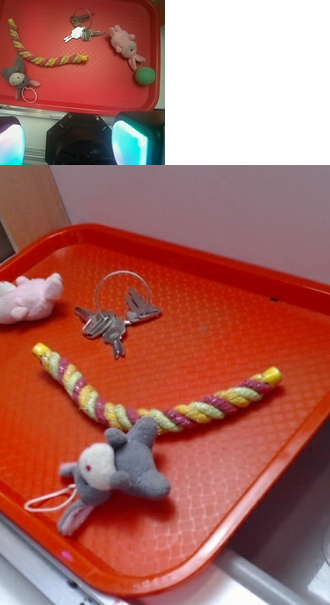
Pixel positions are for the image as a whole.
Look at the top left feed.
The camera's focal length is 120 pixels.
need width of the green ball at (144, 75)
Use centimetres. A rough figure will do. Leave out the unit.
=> 4
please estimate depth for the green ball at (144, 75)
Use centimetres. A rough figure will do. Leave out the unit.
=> 26
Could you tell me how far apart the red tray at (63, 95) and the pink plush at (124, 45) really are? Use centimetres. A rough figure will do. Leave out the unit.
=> 18
